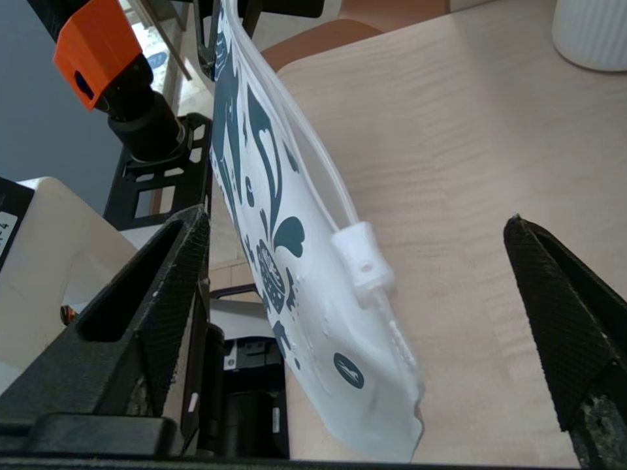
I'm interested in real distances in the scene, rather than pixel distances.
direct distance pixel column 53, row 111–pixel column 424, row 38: 96.6 centimetres
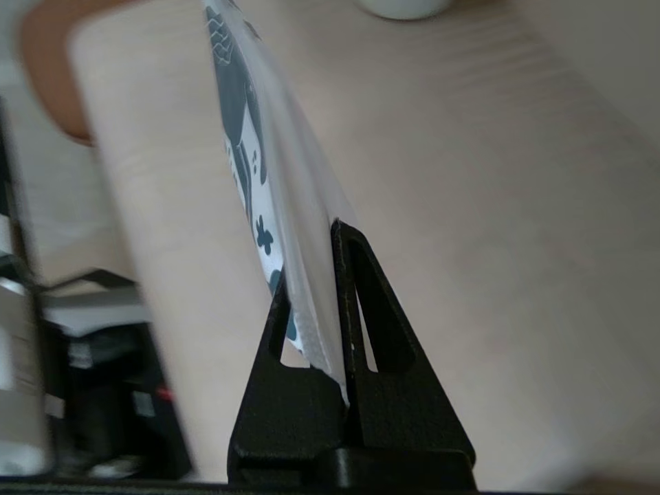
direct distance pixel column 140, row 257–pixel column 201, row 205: 5.4 centimetres
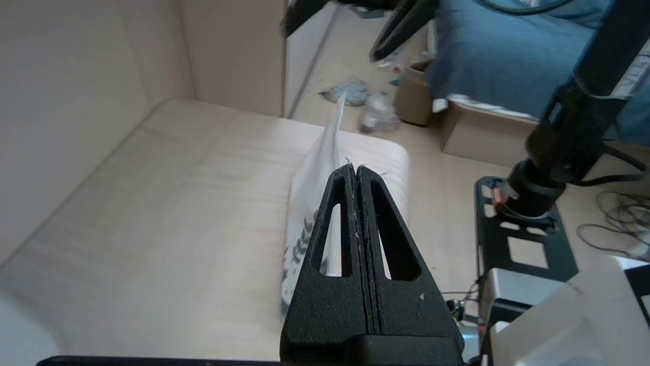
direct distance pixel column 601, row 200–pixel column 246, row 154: 178.6 centimetres
